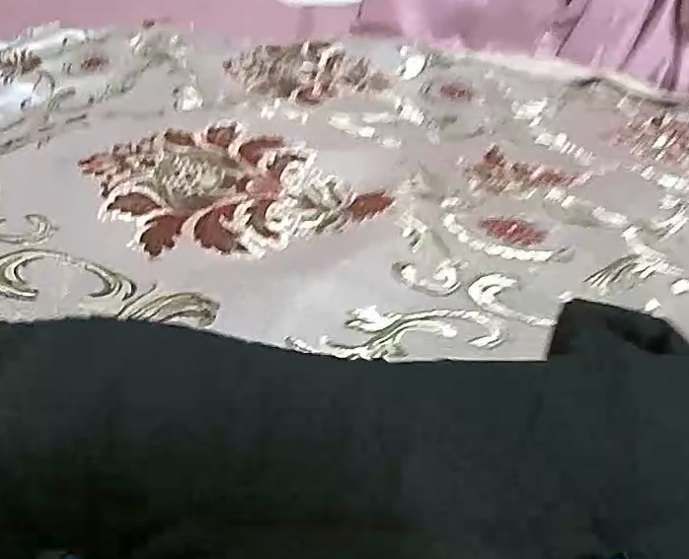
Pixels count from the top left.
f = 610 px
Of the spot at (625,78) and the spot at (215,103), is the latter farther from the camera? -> No.
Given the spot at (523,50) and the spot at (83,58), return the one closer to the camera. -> spot at (83,58)
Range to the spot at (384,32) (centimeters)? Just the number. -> 98.4
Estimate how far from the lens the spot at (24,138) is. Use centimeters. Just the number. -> 58.9
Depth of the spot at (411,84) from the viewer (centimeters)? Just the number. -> 69.6
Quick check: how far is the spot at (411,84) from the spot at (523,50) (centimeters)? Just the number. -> 39.3
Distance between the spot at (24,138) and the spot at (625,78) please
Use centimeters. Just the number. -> 91.5
